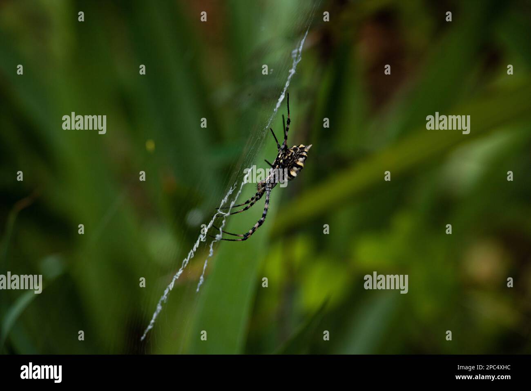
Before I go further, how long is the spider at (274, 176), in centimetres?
about 5 centimetres
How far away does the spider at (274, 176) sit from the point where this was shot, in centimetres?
about 21 centimetres
